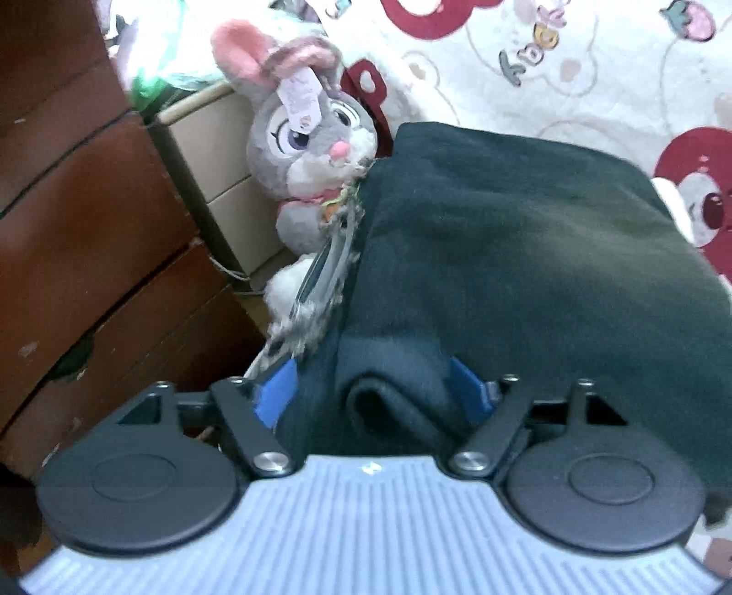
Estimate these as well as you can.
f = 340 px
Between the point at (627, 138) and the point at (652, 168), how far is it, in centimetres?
4.8
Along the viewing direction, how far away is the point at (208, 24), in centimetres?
29.6
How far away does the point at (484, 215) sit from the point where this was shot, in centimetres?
16.2
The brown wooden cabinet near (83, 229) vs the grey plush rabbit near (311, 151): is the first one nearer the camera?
yes
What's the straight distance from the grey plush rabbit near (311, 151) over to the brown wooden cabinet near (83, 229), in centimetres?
27.2
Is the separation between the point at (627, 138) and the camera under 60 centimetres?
yes
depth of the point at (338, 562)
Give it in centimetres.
3.8
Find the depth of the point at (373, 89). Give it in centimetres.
45.6
